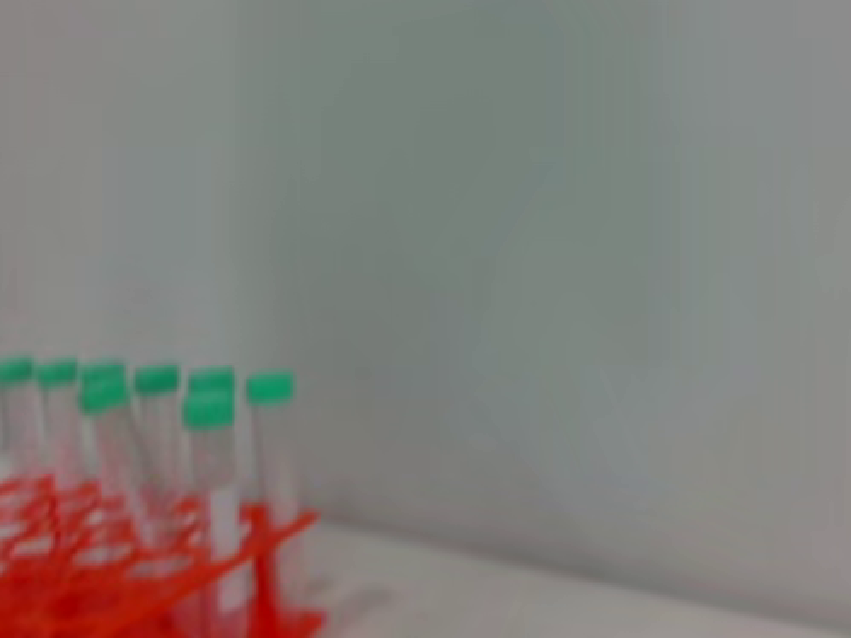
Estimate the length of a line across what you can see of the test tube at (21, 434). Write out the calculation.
True span ≈ 6.5 cm
Opposite edges: (11, 357), (28, 477)
Span in the image = √((28 − 11)² + (477 − 357)²) = 121 px
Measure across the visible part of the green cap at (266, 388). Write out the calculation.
True span ≈ 2.1 cm
Opposite edges: (246, 388), (294, 388)
Span in the image = 294 − 246 = 48 px
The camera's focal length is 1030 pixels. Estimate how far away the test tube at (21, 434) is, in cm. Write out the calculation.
Depth = focal length × true span ÷ span in the image = 1030 × 6.5 ÷ 121 = 55.3 cm
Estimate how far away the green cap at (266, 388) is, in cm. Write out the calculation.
Depth = focal length × true span ÷ span in the image = 1030 × 2.1 ÷ 48 = 45.1 cm
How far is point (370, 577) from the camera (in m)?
0.535
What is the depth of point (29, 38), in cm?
71.8
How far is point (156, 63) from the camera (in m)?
0.652
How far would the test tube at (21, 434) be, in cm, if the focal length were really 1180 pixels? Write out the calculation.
Depth = focal length × true span ÷ span in the image = 1180 × 6.5 ÷ 121 = 63.4 cm
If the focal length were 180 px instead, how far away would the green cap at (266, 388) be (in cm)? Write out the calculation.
Depth = focal length × true span ÷ span in the image = 180 × 2.1 ÷ 48 = 7.9 cm
